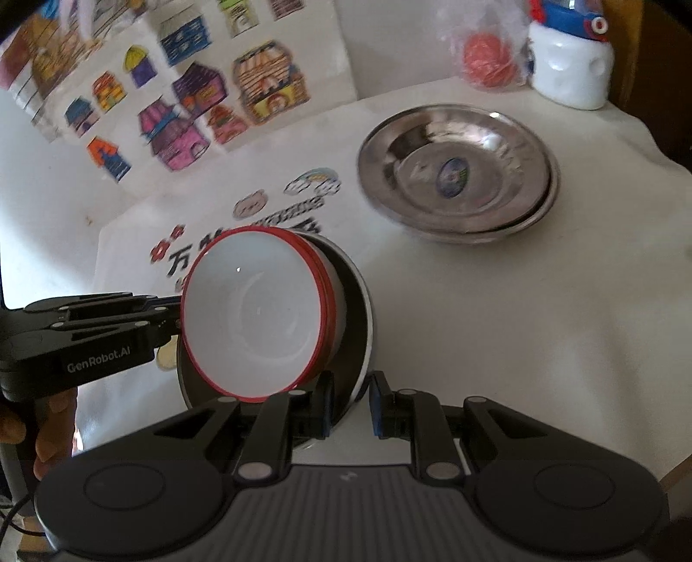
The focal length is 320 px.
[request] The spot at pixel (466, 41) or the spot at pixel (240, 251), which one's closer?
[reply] the spot at pixel (240, 251)
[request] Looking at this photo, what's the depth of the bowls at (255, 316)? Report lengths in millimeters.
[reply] ~149 mm
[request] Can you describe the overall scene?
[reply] A black gripper is at the bottom of the view, with a white, red-rimmed bowl and a metal dish tilted up in front of it. Shiny metal plates sit farther back on a pale surface, near a white container with a blue top. Colorful drawings of houses appear at the upper left, and a hand is visible at the left edge.
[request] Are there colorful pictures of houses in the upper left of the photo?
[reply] Yes, several colorful houses are pictured there.
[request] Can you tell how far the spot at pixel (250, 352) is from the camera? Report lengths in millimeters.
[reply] ~145 mm
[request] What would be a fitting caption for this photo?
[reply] A black gripper works with tilted bowls on a pale, decorated tabletop near some metal plates.
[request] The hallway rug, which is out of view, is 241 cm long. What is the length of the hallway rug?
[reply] The hallway rug is 241 cm long.
